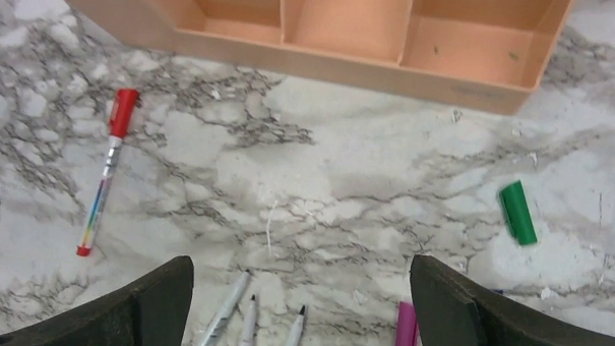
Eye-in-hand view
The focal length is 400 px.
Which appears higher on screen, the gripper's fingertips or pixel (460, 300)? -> the gripper's fingertips
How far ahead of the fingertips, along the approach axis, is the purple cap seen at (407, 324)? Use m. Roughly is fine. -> 0.03
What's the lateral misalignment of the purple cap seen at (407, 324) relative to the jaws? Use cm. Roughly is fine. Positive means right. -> 6
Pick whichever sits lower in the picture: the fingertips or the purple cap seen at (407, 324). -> the purple cap seen at (407, 324)
